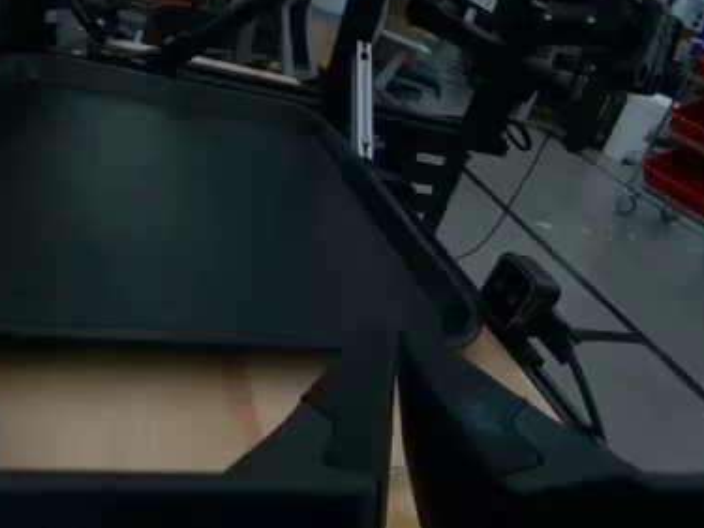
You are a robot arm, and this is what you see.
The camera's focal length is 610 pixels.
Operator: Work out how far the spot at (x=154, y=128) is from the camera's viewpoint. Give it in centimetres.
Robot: roughly 57.9 cm
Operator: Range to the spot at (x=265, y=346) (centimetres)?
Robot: roughly 32.9 cm
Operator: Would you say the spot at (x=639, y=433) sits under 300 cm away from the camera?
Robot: yes
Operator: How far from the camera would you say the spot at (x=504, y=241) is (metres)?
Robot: roughly 2.658 m
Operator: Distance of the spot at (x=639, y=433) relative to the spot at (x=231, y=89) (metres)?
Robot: roughly 1.527 m
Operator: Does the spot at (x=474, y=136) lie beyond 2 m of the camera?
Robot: no
